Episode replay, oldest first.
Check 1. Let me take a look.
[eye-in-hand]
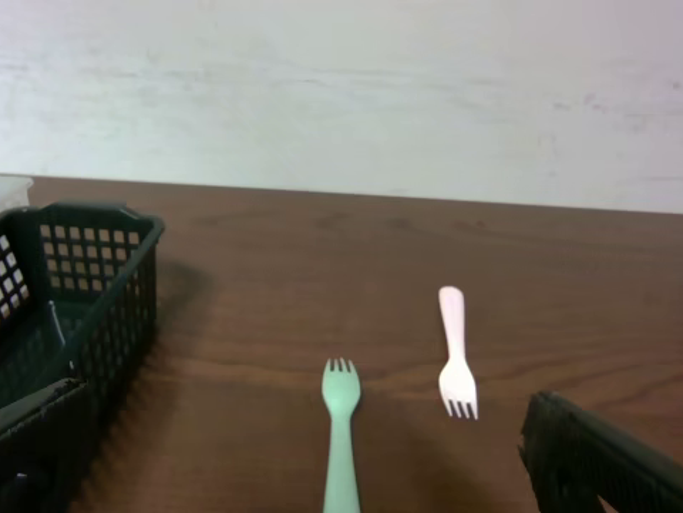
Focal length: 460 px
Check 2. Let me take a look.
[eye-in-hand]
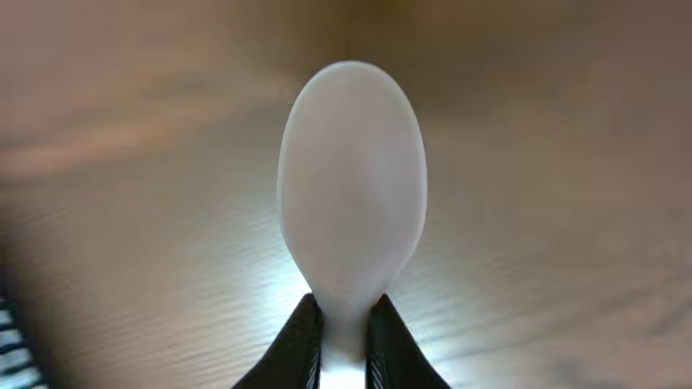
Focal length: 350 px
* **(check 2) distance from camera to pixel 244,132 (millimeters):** 171
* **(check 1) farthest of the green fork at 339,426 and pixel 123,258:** pixel 123,258
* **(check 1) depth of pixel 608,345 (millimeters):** 391
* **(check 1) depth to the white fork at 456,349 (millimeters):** 365
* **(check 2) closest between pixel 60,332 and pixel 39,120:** pixel 39,120
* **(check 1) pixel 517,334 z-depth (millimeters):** 394
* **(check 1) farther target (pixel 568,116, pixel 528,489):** pixel 568,116
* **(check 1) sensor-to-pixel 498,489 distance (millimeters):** 270
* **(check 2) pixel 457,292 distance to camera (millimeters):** 184
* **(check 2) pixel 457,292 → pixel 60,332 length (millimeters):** 232
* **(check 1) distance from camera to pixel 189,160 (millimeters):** 584
